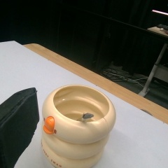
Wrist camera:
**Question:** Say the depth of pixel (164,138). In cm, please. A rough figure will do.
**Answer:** Somewhere near 32 cm.

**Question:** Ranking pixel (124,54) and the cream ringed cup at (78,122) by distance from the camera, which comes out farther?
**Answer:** I'd go with pixel (124,54).

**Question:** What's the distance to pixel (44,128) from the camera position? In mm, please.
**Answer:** Depth: 187 mm.

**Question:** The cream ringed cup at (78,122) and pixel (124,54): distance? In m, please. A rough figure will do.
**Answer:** The distance is about 2.12 m.

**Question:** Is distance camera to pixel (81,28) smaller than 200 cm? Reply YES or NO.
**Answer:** YES

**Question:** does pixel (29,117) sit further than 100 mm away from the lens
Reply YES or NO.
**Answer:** NO

